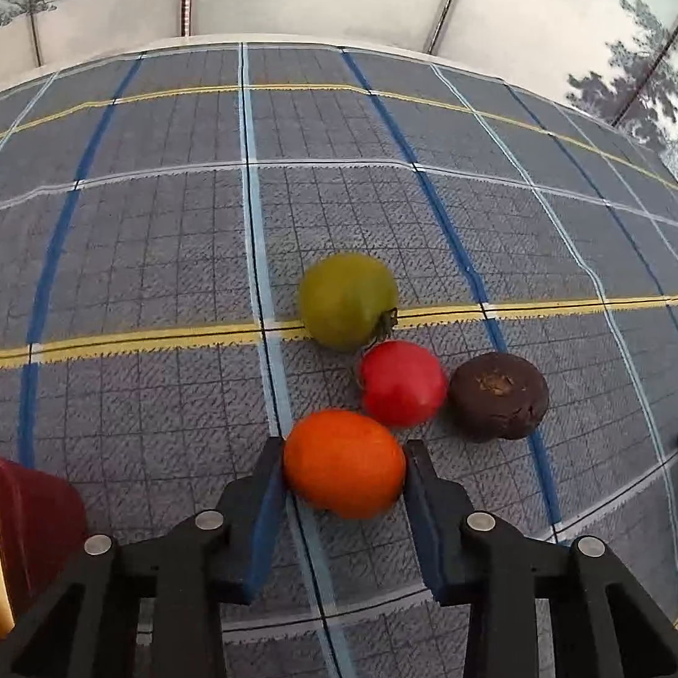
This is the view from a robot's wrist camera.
An arrow in the image starts at the dark brown fruit @ (x=499, y=396) and ends at the green tomato @ (x=348, y=300). Ignoring vertical movement, which way does it point, left or right?
(A) right (B) left
B
If the dark brown fruit @ (x=499, y=396) is going to bump into the green tomato @ (x=348, y=300) by moving sideways, it has to move which way in the picture, left or right?
(A) left (B) right
A
